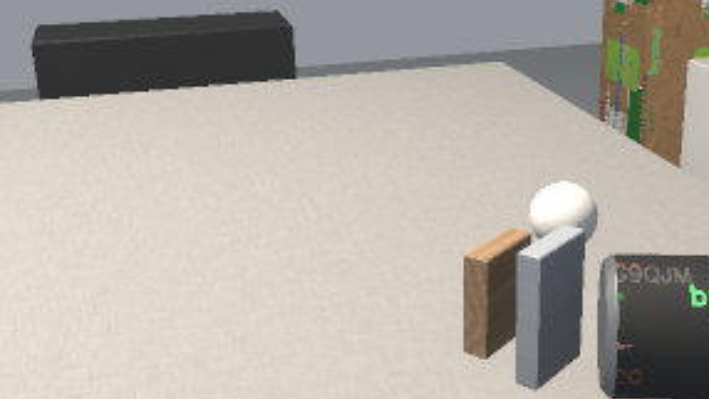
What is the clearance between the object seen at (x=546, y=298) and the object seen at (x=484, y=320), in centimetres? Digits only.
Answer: 2.6
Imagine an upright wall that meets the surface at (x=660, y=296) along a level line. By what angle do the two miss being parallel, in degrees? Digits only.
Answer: 52
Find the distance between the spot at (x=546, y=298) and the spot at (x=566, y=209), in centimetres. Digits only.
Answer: 16.5
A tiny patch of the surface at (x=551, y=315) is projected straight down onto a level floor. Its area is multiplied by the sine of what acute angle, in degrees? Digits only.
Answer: 0
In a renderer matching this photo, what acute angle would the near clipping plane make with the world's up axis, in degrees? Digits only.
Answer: 21
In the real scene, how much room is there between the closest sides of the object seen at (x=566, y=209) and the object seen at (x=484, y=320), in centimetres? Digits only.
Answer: 9.2
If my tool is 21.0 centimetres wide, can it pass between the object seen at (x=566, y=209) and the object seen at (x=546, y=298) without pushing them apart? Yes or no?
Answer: no
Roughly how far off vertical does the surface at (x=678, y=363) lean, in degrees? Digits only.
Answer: 0
